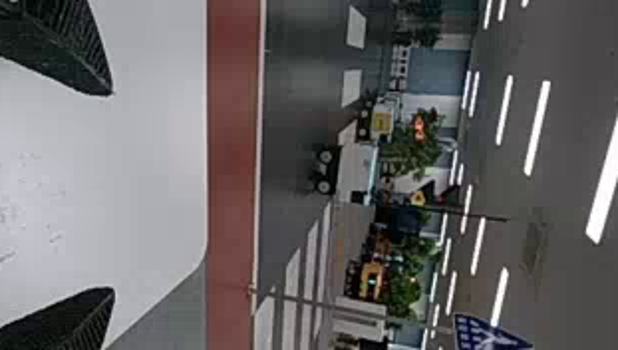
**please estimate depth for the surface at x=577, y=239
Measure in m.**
The surface at x=577, y=239 sits about 4.216 m away.

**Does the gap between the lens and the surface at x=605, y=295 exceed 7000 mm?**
No.

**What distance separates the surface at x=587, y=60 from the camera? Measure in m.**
The depth is 4.622 m.

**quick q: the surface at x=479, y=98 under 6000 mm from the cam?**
No.

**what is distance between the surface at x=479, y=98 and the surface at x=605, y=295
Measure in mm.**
8708 mm

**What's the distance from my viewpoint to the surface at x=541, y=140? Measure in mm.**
Depth: 5799 mm.

